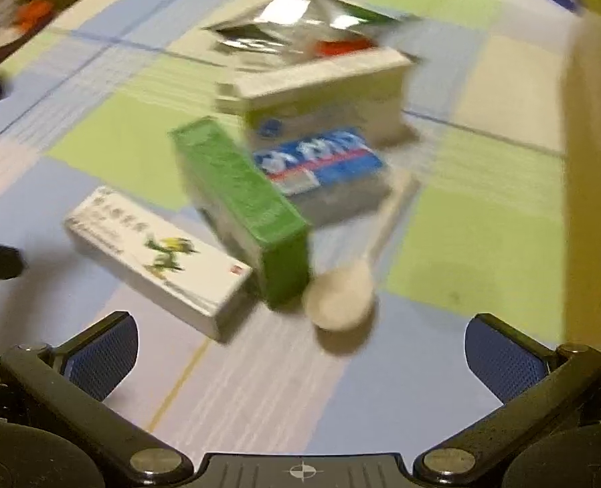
Input: The spot at pixel (581, 302): more than 200 mm from the lens or not?
Output: yes
Input: Is the camera closer to the spot at pixel (522, 436) than to the spot at pixel (411, 124)?
Output: yes
Input: Find the depth of the spot at pixel (152, 218). Report lengths in millimetres.
Output: 298 mm
Input: Quick one: depth of the spot at pixel (283, 380), in millimetres?
Output: 262 mm
Input: Which one is more distant from the lens: the spot at pixel (314, 163) or the spot at pixel (494, 335)?
Output: the spot at pixel (314, 163)
Input: Please give distance of the spot at pixel (411, 124) from the spot at pixel (494, 335). Report lengths in millimetres.
Output: 301 mm
Input: What distance is there between the spot at pixel (152, 218) and the spot at pixel (314, 163), in millimetres?
Output: 109 mm
